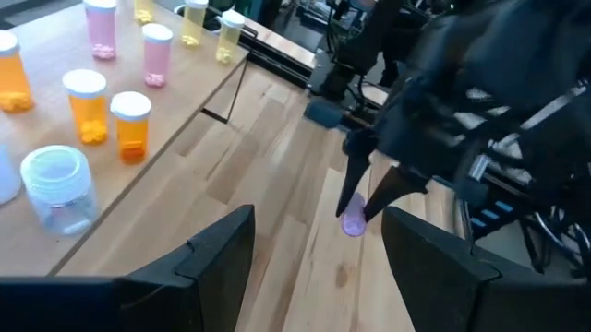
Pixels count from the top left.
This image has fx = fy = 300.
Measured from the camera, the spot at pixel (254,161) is 20 in away.
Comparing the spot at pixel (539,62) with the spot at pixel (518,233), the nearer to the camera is the spot at pixel (539,62).
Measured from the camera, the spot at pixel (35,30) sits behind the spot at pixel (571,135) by 5 in.
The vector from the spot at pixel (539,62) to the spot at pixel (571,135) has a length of 2 in.
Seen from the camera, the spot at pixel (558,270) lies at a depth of 79 in.
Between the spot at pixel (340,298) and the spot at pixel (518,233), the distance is 91 in.
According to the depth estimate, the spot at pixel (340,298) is 17 in from the camera.
